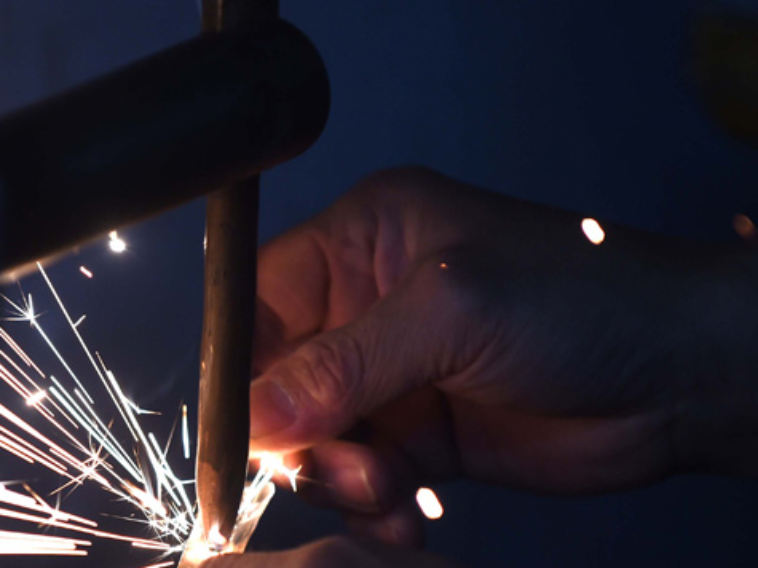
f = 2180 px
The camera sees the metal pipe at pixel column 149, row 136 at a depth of 56.6 cm.
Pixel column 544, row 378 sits 83.3 cm from the camera.
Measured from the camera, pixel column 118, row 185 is 56.9 cm away.
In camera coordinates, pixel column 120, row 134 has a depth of 56.4 cm.
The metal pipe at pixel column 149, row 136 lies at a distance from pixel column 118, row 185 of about 1.5 cm.
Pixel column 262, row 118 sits 58.8 cm from the camera.
